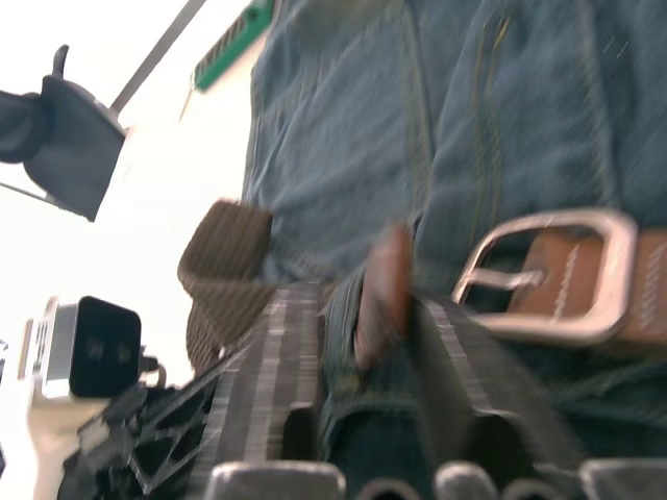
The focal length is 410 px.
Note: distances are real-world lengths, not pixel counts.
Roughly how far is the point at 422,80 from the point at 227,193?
196mm

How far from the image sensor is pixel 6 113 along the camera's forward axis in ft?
2.750

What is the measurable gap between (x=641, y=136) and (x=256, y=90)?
308 millimetres

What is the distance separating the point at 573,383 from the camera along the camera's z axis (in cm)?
10.4

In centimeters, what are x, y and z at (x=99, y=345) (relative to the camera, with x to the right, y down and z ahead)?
(-9.5, 3.9, 16.4)

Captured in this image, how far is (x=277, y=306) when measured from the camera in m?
0.084

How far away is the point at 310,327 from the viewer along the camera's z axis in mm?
74

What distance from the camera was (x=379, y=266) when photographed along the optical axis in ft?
0.294

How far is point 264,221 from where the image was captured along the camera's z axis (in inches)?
9.66

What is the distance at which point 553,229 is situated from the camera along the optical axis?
4.78 inches

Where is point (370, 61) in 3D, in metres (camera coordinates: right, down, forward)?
(0.022, -0.113, 0.247)

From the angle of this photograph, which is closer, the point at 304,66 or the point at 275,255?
the point at 275,255

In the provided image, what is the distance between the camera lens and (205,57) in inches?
19.49

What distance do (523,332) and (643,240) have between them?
0.038 metres

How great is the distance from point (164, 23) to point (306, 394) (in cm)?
98.8

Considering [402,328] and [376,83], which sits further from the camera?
[376,83]

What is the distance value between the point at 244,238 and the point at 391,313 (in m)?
0.159

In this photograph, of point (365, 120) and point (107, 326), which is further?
point (365, 120)

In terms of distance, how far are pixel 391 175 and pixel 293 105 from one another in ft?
0.474

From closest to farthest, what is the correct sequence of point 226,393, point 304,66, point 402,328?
point 226,393
point 402,328
point 304,66

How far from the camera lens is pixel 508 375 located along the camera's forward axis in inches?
2.61

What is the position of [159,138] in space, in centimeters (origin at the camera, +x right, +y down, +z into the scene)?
(-25.3, -16.0, 58.6)

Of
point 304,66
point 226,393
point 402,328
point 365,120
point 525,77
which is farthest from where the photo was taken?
point 304,66
